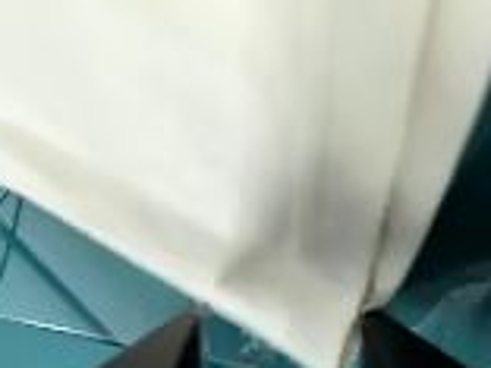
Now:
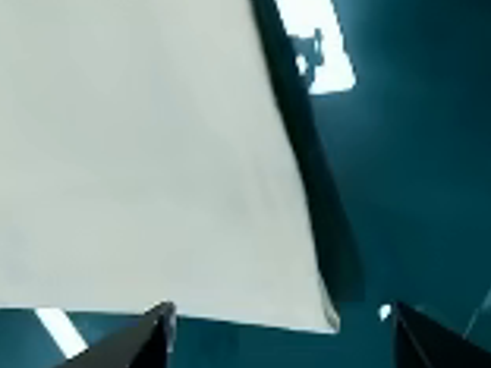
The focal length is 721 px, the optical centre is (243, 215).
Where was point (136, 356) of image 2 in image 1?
on the gripper
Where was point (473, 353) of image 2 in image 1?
on the gripper
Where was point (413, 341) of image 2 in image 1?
on the gripper
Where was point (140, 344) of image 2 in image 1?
on the gripper
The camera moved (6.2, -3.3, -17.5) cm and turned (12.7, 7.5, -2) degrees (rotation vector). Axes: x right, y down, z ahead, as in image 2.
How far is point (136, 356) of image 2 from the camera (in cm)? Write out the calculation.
Match in image 1: it moves with the camera, so can't triangulate
Depth by eye ≈ 13.5 cm
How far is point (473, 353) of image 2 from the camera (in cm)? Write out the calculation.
Match in image 1: it moves with the camera, so can't triangulate
Depth by eye ≈ 14.1 cm
